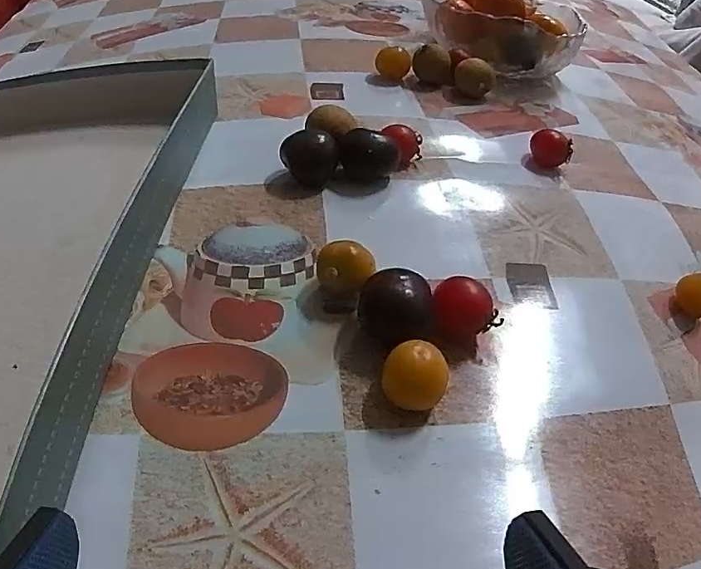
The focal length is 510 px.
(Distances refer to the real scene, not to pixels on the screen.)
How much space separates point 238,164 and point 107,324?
0.391ft

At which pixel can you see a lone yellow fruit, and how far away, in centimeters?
(695, 294), 19.7 centimeters

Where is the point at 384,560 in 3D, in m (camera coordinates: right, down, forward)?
(0.011, 0.077, 0.129)

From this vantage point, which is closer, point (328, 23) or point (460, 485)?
point (460, 485)

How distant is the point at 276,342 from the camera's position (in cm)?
17.7

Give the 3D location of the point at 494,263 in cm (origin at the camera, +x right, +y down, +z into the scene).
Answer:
(6.1, -1.0, 21.2)

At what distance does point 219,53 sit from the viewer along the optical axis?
0.344 m

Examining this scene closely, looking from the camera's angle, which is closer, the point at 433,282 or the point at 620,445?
the point at 620,445

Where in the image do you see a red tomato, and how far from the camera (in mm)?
[463, 306], 174 mm

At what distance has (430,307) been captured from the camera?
0.566 ft

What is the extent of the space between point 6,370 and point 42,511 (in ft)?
0.292

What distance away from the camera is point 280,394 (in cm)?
16.4

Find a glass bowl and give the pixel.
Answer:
(566, 39)

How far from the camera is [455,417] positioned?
0.164 metres

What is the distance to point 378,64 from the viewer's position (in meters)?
0.315

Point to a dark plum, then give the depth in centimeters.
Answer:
(394, 305), 16.7 centimeters

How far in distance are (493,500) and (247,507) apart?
0.076 metres

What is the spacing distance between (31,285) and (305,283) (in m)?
0.113

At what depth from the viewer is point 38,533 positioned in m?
0.080

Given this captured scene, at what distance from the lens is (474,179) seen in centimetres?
25.1

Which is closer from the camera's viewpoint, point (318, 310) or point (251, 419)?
point (251, 419)
